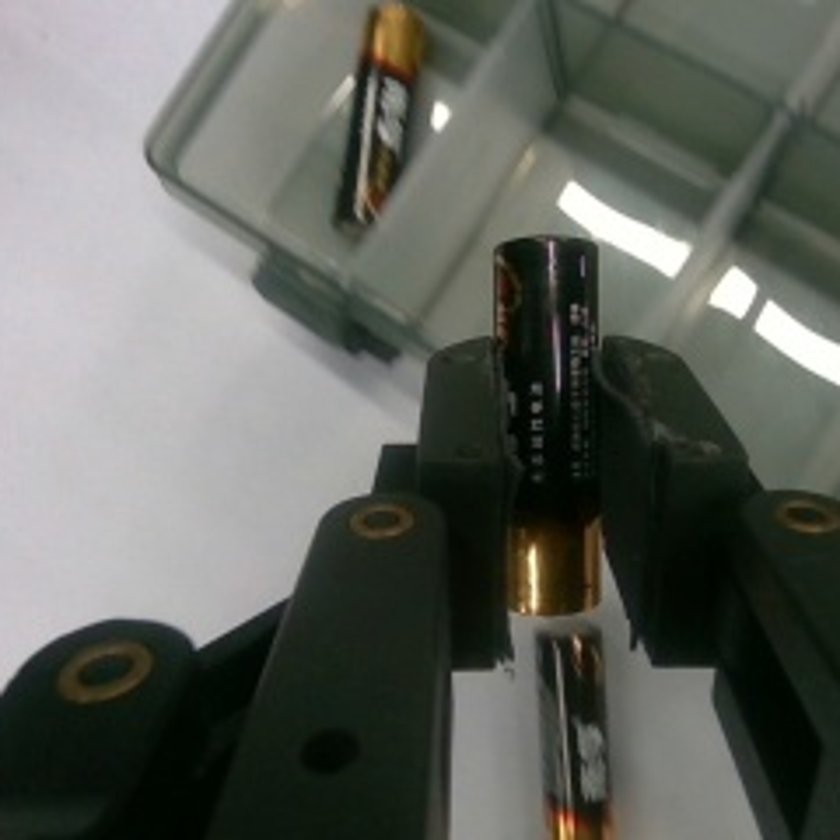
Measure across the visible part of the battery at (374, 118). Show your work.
True span ~ 1.2 cm
Opposite edges: (352, 114), (407, 124)
Span in the image = sqrt((407 - 352)**2 + (124 - 114)**2) = 56 px
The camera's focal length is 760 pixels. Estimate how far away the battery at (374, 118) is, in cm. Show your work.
Depth = focal length * true span / span in the image = 760 * 1.2 / 56 = 16.3 cm
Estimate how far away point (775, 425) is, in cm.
15.6
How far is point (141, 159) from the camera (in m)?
0.189
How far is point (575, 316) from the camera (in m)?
0.094
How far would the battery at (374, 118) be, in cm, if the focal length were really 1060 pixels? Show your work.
Depth = focal length * true span / span in the image = 1060 * 1.2 / 56 = 22.7 cm
